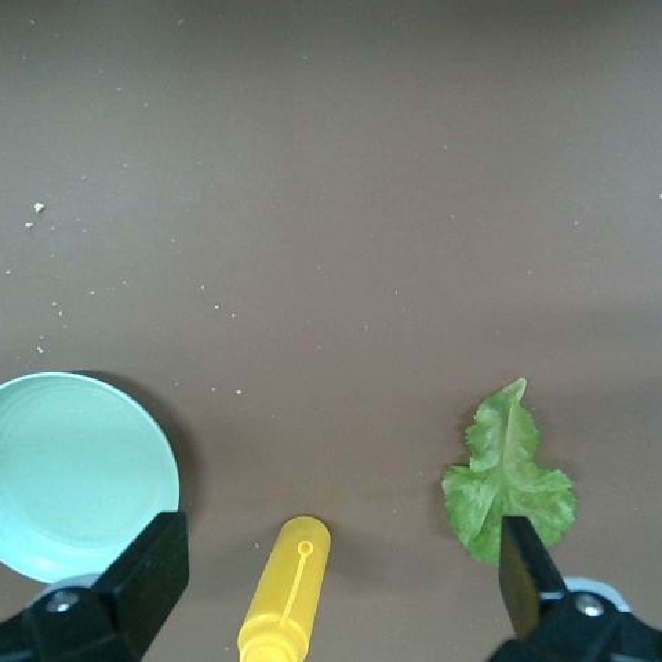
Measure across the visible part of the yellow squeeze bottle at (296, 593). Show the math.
Physical size ≈ 4.6 cm
Endpoints: (258, 585), (319, 598)
Size in the image = sqrt((319 - 258)^2 + (598 - 585)^2) = 62 px
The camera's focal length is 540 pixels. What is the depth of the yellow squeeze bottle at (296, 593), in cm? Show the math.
Depth = focal length * physical size / size in the image = 540 * 4.6 / 62 = 40.1 cm
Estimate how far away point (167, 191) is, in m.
0.443
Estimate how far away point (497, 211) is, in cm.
44.3
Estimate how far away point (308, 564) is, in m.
0.417
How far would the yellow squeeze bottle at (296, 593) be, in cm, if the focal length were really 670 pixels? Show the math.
Depth = focal length * physical size / size in the image = 670 * 4.6 / 62 = 49.7 cm
